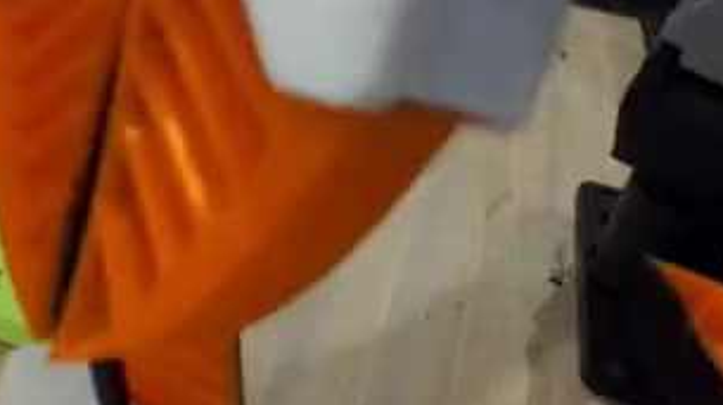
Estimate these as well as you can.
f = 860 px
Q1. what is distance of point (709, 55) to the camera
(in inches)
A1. 15.5 inches.

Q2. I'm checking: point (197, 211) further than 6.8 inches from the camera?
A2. No.

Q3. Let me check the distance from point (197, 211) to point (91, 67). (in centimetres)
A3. 2.5 centimetres.

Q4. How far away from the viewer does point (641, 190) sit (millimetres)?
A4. 448 millimetres.

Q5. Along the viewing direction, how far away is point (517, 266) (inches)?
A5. 20.6 inches.

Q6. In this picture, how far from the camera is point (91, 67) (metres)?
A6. 0.094 metres.

